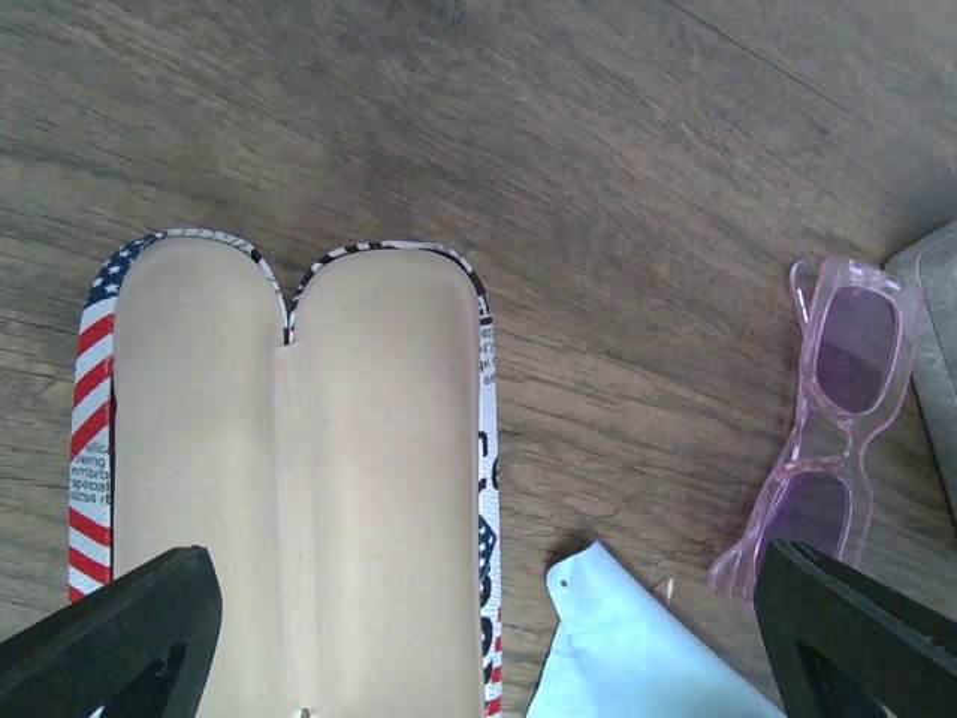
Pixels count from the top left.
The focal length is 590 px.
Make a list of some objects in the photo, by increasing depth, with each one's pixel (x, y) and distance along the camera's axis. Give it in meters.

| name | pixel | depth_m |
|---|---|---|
| open glasses case | [332, 455] | 0.174 |
| light blue cloth | [616, 651] | 0.217 |
| pink sunglasses | [859, 323] | 0.229 |

